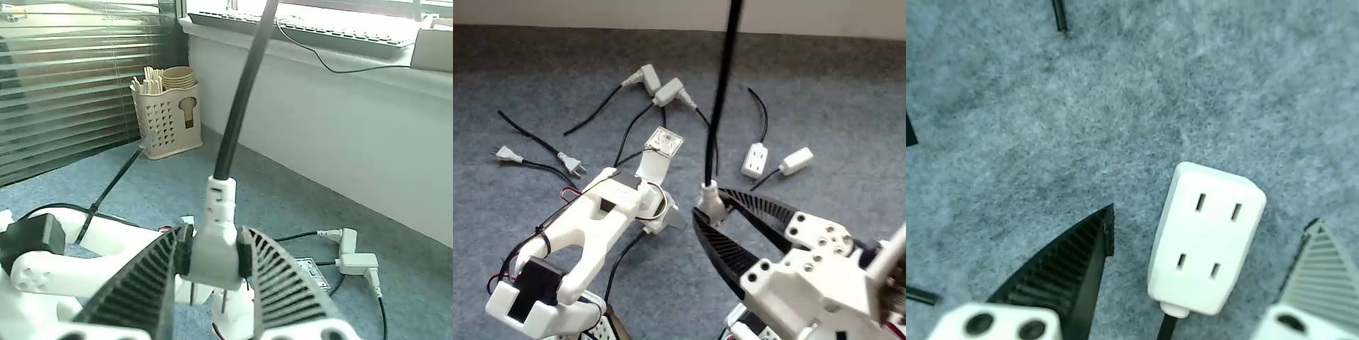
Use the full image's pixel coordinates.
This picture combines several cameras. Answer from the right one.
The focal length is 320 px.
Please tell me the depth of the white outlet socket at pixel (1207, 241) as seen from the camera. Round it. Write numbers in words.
Eleven centimetres.
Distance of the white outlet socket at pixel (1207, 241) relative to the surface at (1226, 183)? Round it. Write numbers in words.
Two centimetres.
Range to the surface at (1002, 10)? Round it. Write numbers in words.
Eleven centimetres.
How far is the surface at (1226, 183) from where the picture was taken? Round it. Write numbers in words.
Eleven centimetres.
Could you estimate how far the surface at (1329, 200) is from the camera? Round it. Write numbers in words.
Twelve centimetres.
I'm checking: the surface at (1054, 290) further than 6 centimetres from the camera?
Yep.
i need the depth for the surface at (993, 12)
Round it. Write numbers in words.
Eleven centimetres.
